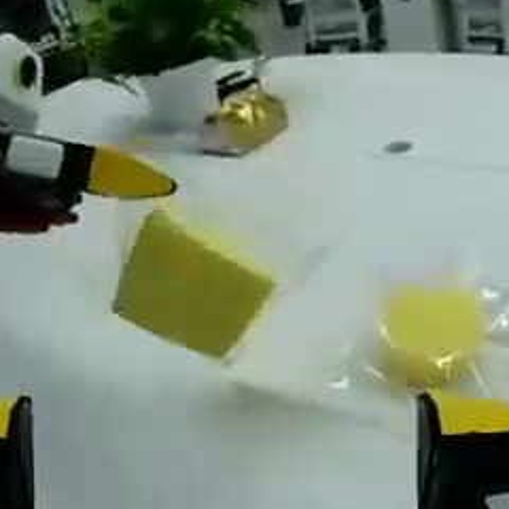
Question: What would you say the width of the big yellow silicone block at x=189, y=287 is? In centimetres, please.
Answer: roughly 8.1 centimetres

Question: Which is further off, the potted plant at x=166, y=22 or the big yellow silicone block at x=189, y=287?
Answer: the potted plant

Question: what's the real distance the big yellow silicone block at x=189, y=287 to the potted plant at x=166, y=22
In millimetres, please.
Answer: roughly 638 millimetres

